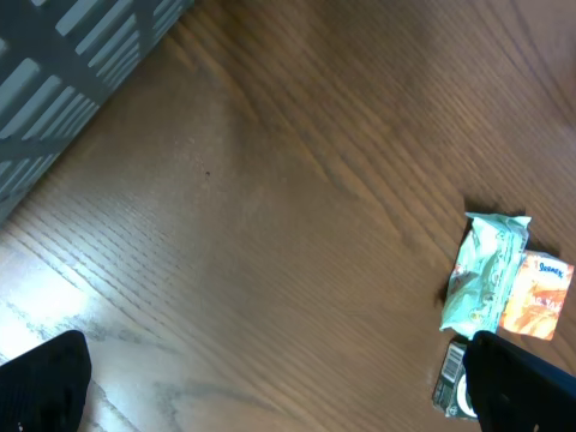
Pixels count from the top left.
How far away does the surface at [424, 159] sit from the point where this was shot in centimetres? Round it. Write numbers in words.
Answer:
Thirty-four centimetres
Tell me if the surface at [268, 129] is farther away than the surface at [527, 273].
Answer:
No
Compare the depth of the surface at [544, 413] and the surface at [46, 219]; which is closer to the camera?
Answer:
The surface at [544, 413]
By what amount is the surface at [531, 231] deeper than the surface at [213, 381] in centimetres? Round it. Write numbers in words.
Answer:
Seven centimetres
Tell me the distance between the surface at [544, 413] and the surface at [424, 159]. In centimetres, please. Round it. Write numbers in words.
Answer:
Thirty centimetres
